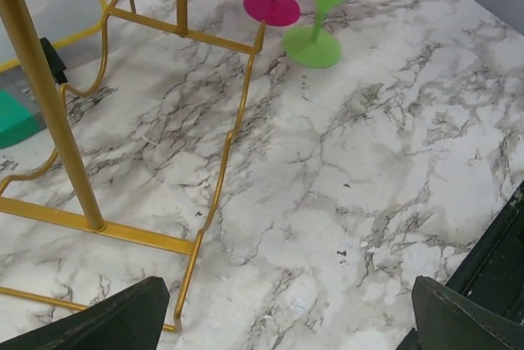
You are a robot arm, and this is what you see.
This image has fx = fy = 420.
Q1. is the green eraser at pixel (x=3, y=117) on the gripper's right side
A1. No

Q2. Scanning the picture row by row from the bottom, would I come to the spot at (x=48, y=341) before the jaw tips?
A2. Yes.

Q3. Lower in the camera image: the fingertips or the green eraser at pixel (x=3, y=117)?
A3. The fingertips are lower in the camera image.

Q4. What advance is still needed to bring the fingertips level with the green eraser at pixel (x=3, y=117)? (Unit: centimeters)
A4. Moving straight along its axis, the tool tip reaches the level of the green eraser at pixel (x=3, y=117) after 22.8cm.

